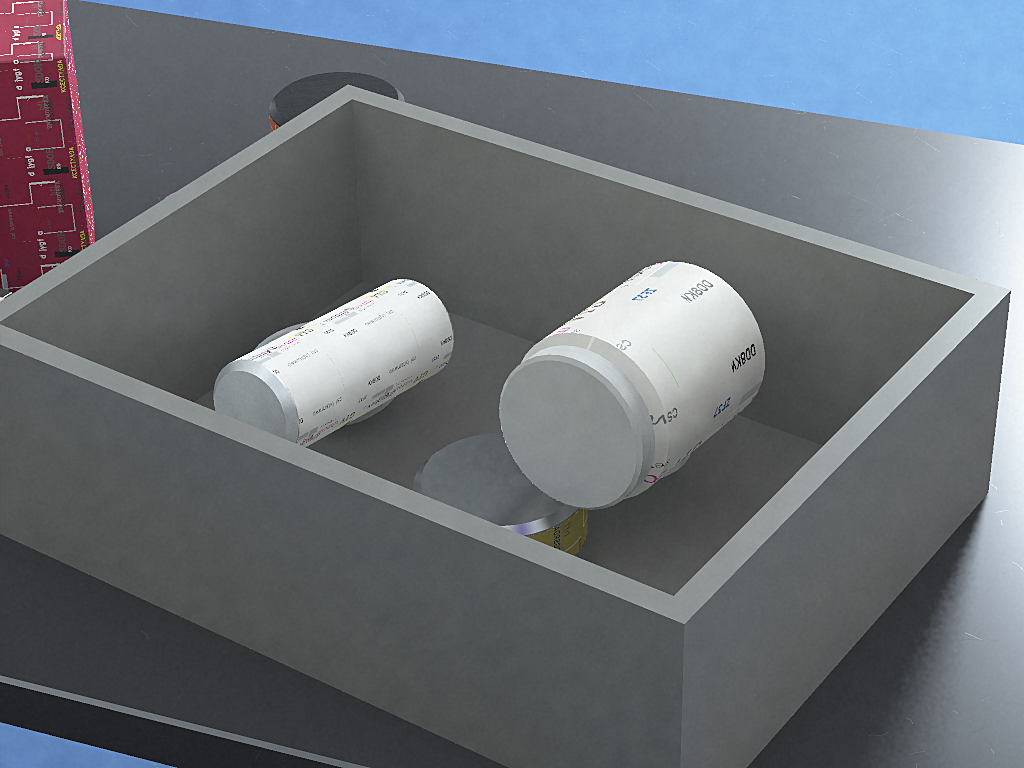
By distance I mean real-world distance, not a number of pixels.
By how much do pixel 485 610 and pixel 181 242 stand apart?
1.062ft

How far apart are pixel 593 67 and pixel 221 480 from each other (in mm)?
2043

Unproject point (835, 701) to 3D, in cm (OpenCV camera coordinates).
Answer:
(14.6, 14.3, 111.2)

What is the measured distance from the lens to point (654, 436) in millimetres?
1125

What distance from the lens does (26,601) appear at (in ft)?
3.876

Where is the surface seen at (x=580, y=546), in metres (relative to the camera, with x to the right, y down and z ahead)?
(0.033, 0.079, 1.195)

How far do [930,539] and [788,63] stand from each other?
1.959 m

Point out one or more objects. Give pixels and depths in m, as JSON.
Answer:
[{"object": "jar", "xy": [632, 385], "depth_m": 1.119}]

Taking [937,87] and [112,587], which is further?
[937,87]

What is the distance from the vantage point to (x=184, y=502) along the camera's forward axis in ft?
3.690

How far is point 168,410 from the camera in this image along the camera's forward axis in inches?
43.37

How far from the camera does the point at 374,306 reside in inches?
48.58

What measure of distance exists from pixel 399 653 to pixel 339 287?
0.361m

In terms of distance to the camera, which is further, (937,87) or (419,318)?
(937,87)

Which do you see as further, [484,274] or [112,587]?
[484,274]

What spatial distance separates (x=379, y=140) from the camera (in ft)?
4.444

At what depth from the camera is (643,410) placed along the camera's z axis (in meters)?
1.119

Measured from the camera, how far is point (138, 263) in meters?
1.240
